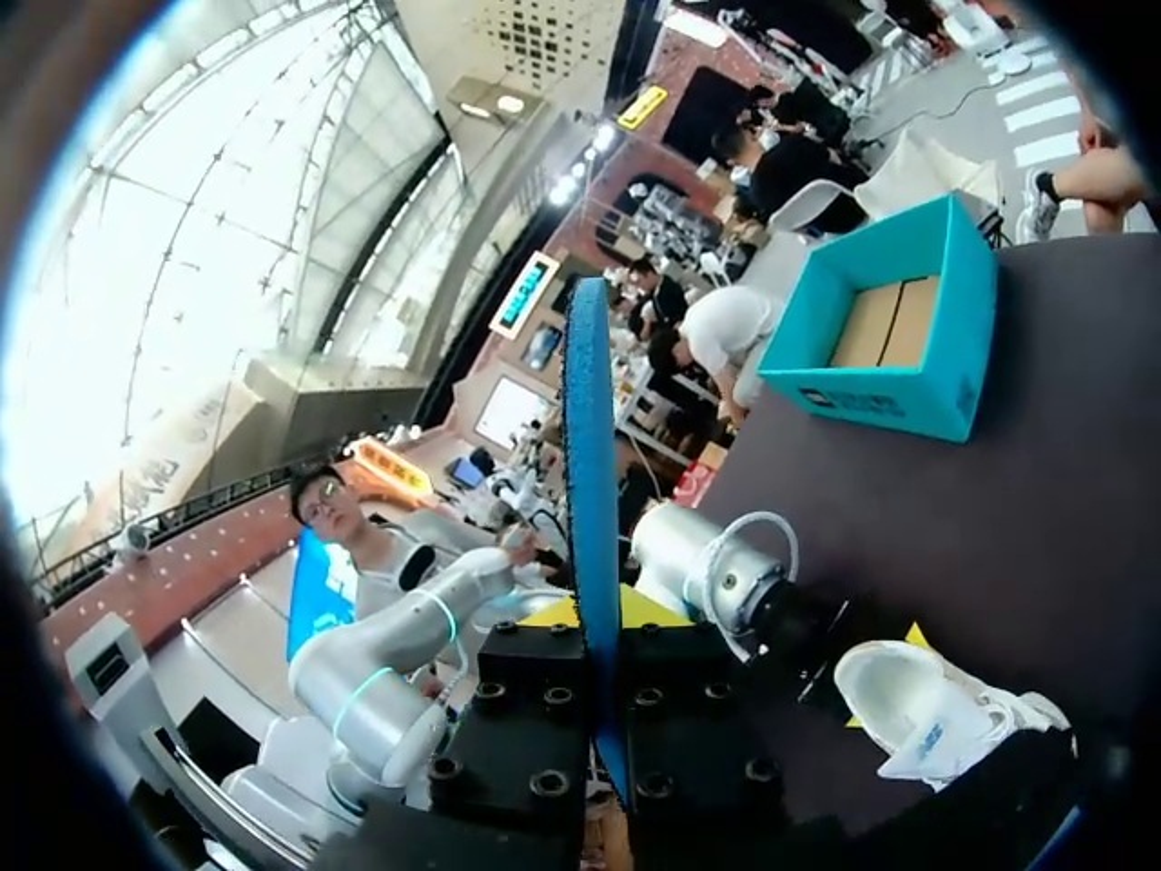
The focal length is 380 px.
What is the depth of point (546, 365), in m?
7.32
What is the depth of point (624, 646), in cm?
7.9
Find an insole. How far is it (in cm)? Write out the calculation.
Location: (590, 543)
Opposite edges: (571, 545), (618, 542)
Size in the image = sqrt((618 - 571)**2 + (545 - 542)**2) = 47 px
Actual size ~ 1.0 cm
Distance from the camera = focal length * actual size / size in the image = 380 * 1.0 / 47 = 8.1 cm
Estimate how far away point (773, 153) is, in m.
1.11
